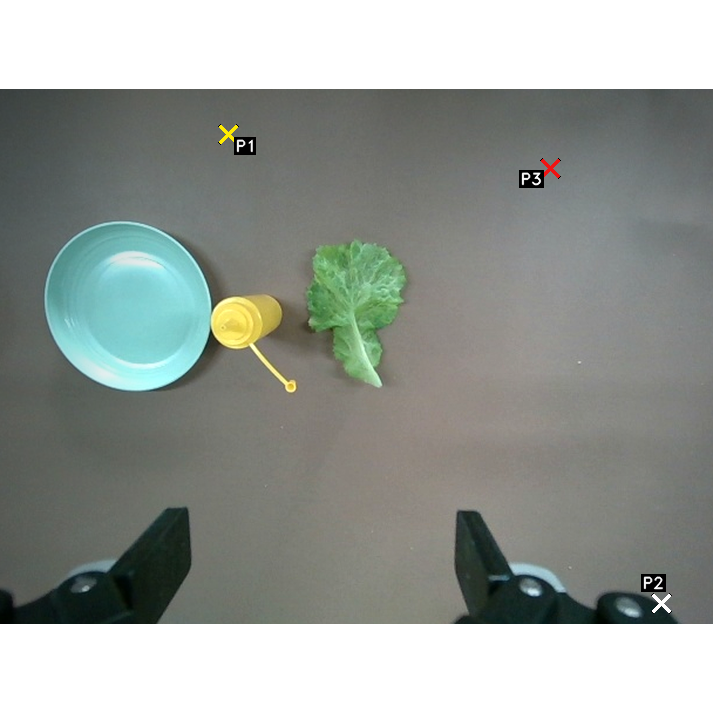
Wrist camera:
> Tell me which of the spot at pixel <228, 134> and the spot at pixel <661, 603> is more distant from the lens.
spot at pixel <661, 603>
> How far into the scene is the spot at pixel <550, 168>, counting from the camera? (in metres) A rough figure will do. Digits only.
0.52
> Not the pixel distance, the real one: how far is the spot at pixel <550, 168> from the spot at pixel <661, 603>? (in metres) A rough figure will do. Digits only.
0.59
